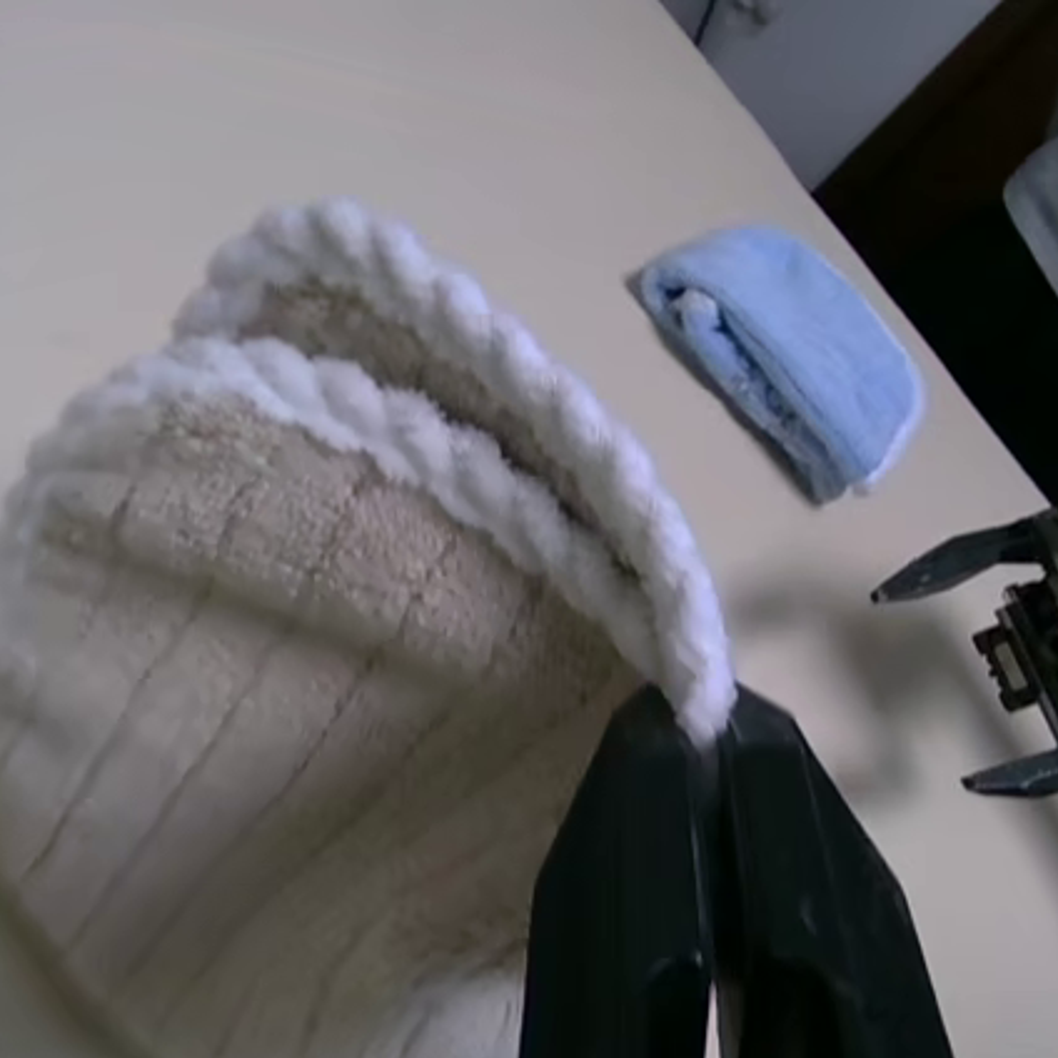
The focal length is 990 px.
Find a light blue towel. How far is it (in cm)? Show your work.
Position in the image: (749, 305)
Endpoints: (696, 242), (892, 461)
Span in the image = sqrt((892 - 696)^2 + (461 - 242)^2) = 294 px
True span ≈ 14.0 cm
Distance = focal length * true span / span in the image = 990 * 14.0 / 294 = 47.1 cm
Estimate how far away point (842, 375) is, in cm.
45.6
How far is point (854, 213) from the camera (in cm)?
104.0
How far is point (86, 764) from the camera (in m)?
0.144
